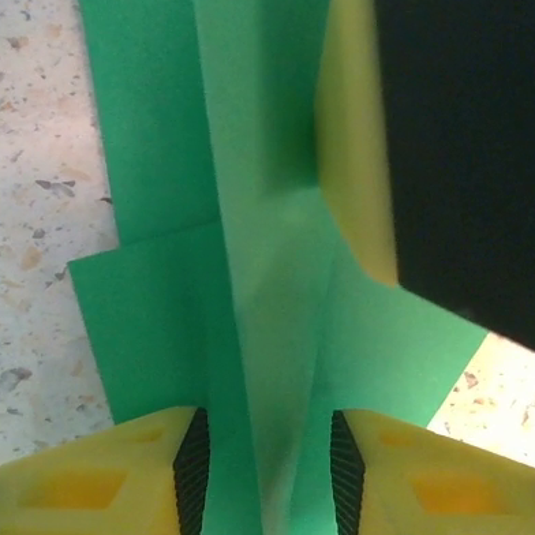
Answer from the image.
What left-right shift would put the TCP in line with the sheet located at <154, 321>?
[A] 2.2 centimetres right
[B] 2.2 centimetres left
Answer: [B] 2.2 centimetres left
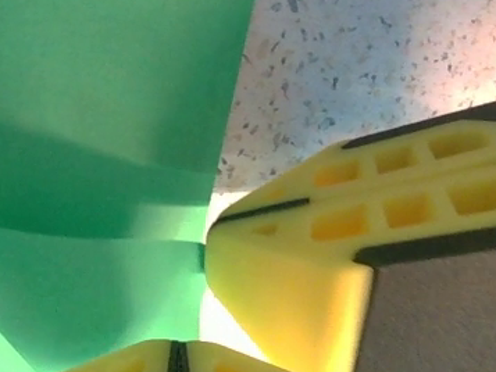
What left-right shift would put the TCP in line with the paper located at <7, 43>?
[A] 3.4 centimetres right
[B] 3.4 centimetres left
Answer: [B] 3.4 centimetres left
